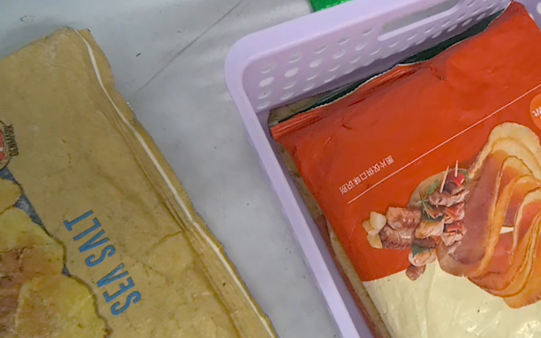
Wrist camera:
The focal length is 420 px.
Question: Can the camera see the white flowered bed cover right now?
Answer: nope

